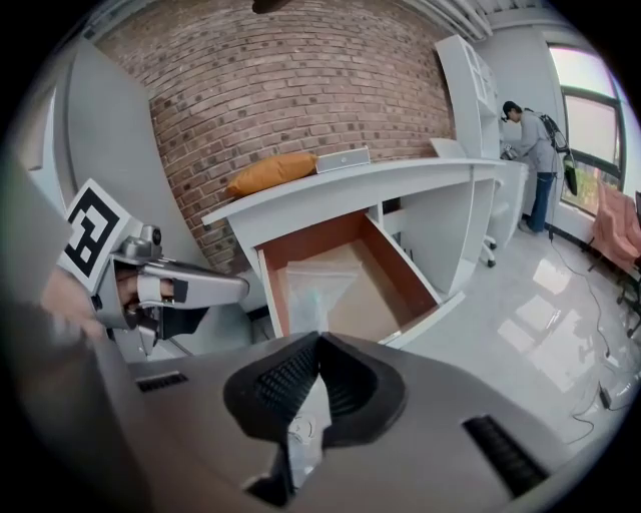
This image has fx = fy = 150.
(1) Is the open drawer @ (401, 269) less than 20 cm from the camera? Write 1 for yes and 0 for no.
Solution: 0
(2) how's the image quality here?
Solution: Bright, fairly sharp, strong fisheye distortion with dark corners
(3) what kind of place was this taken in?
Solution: Indoor room with white furniture and a shiny pale floor
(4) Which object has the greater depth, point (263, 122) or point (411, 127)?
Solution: Point (411, 127).
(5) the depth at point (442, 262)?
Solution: 71.5 cm.
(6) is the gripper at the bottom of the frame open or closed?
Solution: It looks closed, with the black fingertips pinched together on a clear plastic bag.
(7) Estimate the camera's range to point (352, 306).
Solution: 36.2 cm.
